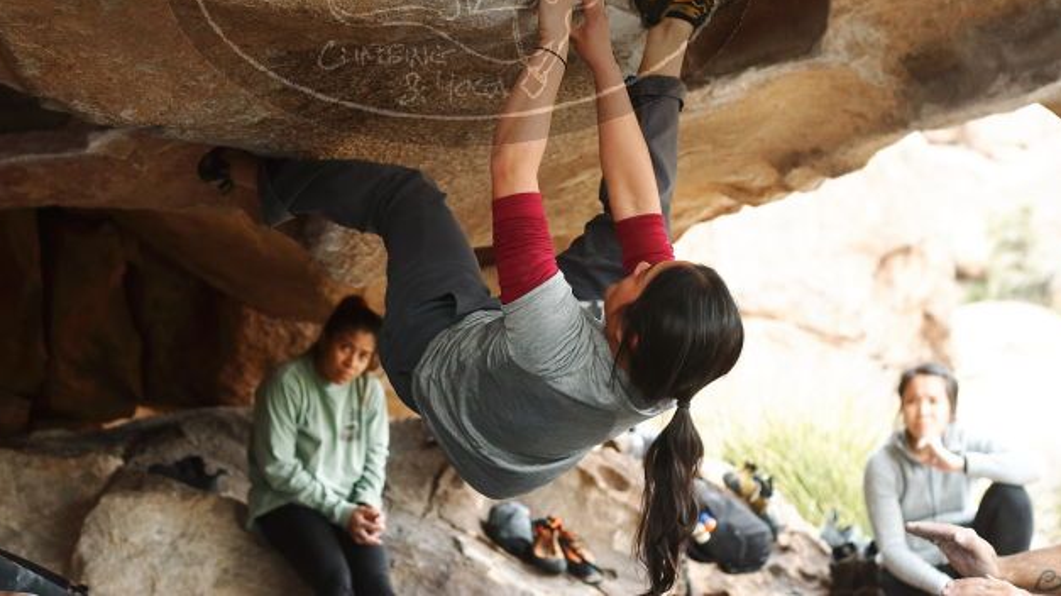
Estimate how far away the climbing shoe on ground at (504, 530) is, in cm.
450.4
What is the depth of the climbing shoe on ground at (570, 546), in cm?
446.1
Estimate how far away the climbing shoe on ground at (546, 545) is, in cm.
443.8
